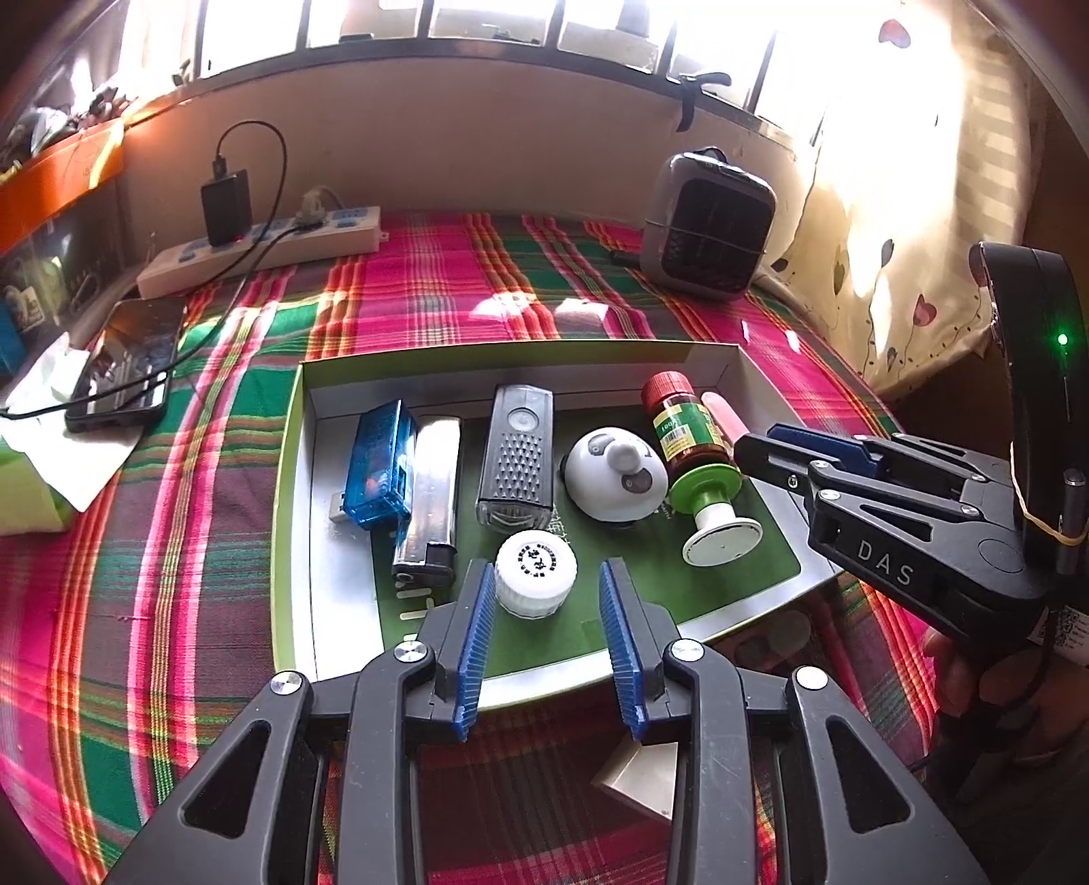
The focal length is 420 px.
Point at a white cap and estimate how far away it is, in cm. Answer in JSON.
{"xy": [535, 564], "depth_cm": 13.7}
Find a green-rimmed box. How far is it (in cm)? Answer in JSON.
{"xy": [338, 606], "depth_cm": 13.0}
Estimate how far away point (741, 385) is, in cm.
23.4
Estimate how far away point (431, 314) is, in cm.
25.6
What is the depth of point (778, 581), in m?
0.17
